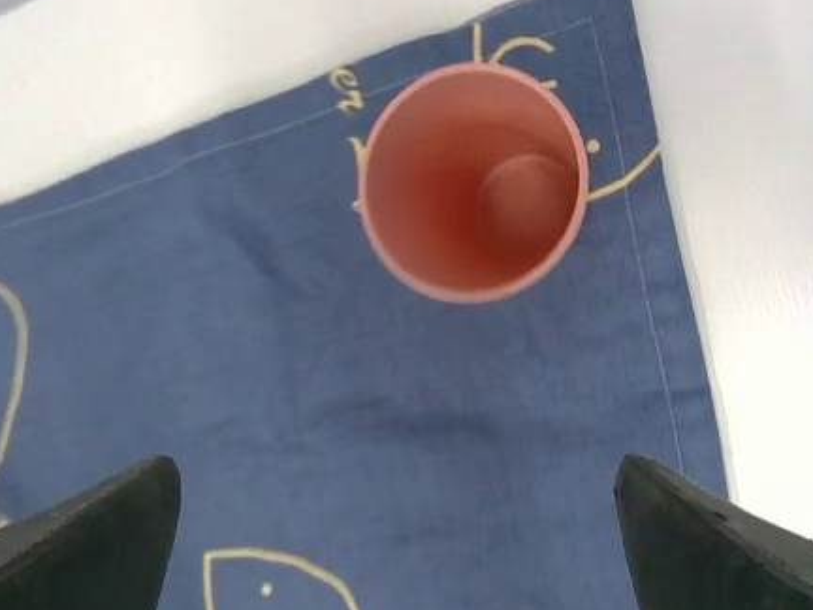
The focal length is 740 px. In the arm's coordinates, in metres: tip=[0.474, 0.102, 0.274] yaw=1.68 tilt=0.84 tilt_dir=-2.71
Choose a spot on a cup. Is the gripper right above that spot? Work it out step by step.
Cup: at (475, 172)
Where the gripper would land: (559, 365)
Offset right in the image ≈ -0.043 m
Offset up in the image ≈ 0.100 m
Image right, in the arm's axes = (cos(yaw), sin(yaw)) = (cos(1.68), sin(1.68)) = (-0.109, 0.994)
Image up, in the arm's axes = (-sin(yaw), cos(yaw)) = (-0.994, -0.109)
Move = offset right · image right + offset up · image up = -0.043 · (-0.109, 0.994) + 0.100 · (-0.994, -0.109) = (-0.095, -0.054) m
New position = tip + move = (0.474, 0.102) + (-0.095, -0.054) = (0.379, 0.048) m
Length of the move = √((-0.095)² + (-0.054)²) = 0.109 m
Lined up (within 0.02 m)? 0.109 ≥ 0.02, so no
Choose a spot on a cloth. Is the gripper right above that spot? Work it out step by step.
Cloth: at (399, 586)
Where the gripper would land: (559, 365)
Offset right in the image ≈ -0.091 m
Offset up in the image ≈ -0.137 m
Image right, in the arm's axes = (cos(yaw), sin(yaw)) = (cos(1.68), sin(1.68)) = (-0.109, 0.994)
Image up, in the arm's axes = (-sin(yaw), cos(yaw)) = (-0.994, -0.109)
Move = offset right · image right + offset up · image up = -0.091 · (-0.109, 0.994) + (-0.137) · (-0.994, -0.109) = (0.146, -0.076) m
New position = tip + move = (0.474, 0.102) + (0.146, -0.076) = (0.620, 0.026) m
Length of the move = √(0.146² + (-0.076)²) = 0.165 m
Lined up (within 0.02 m)? 0.165 ≥ 0.02, so no
